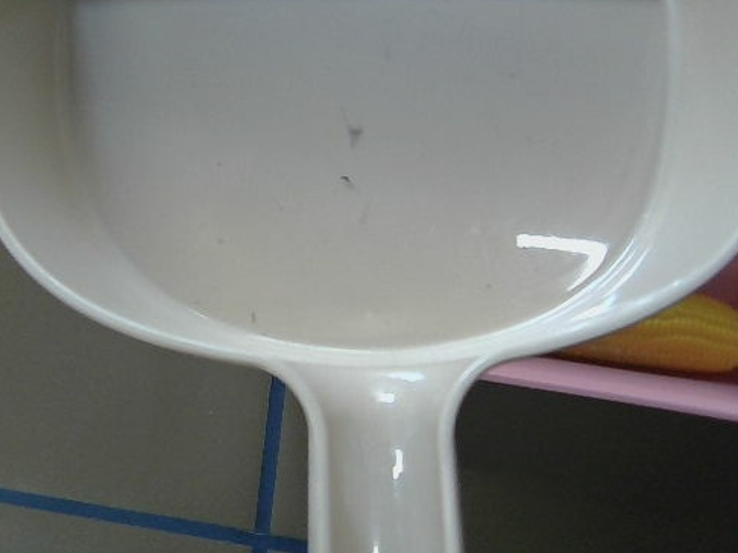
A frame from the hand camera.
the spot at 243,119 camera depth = 22 centimeters.
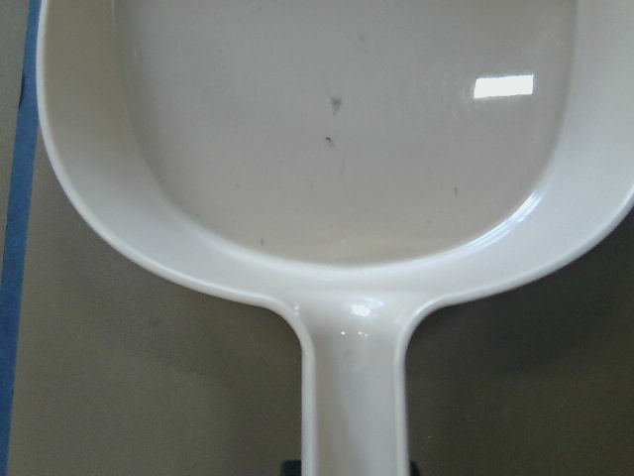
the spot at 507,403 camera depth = 20 centimeters.
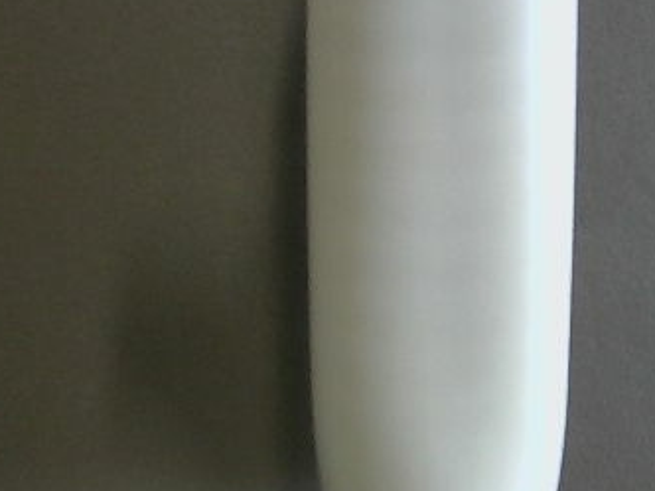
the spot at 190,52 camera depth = 20 centimeters.
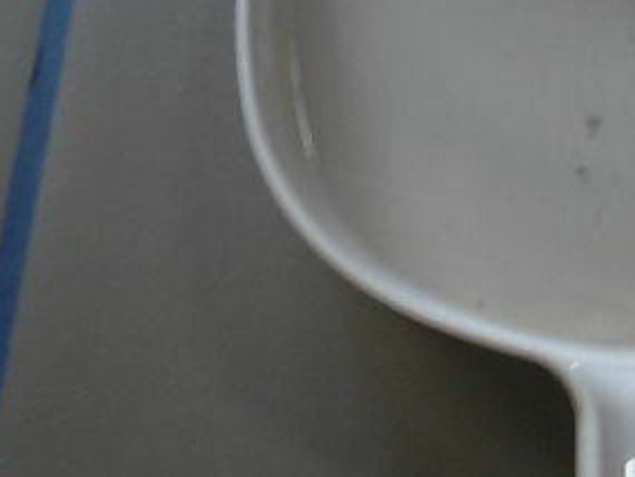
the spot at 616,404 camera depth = 26 centimeters.
